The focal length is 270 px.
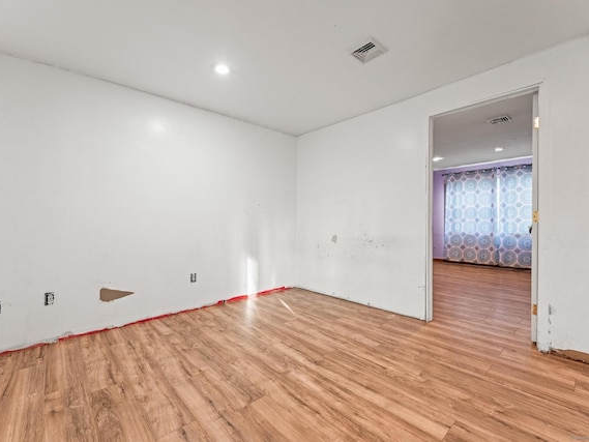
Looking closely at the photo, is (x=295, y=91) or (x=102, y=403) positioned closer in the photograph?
(x=102, y=403)

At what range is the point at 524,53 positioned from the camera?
2321 mm

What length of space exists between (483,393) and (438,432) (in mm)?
554

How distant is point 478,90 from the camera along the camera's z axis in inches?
104

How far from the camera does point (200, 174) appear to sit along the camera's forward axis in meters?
3.44

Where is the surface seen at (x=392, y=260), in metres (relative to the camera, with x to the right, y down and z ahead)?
(1.21, 0.48, 3.31)

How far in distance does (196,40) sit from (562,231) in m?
3.36

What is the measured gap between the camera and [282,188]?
173 inches

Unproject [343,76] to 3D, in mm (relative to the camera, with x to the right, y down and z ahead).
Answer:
(484, -1450, 2683)

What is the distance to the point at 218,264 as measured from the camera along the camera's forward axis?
142 inches

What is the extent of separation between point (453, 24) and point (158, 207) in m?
3.23

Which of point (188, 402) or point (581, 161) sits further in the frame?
point (581, 161)

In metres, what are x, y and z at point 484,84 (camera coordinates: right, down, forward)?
(1.83, -1.32, 2.60)

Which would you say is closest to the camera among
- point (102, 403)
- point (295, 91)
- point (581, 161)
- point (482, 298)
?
point (102, 403)

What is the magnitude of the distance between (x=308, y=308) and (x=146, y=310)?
6.19ft

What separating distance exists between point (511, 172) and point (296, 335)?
6492 mm

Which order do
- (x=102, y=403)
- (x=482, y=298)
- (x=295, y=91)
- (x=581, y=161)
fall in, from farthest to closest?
(x=482, y=298) → (x=295, y=91) → (x=581, y=161) → (x=102, y=403)

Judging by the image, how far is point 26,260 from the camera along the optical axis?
234 cm

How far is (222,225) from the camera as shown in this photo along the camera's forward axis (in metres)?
3.65

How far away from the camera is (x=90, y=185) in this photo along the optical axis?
2.65 m

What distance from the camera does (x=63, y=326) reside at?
2486 millimetres

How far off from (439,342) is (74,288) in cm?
347

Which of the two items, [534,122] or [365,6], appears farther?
[534,122]
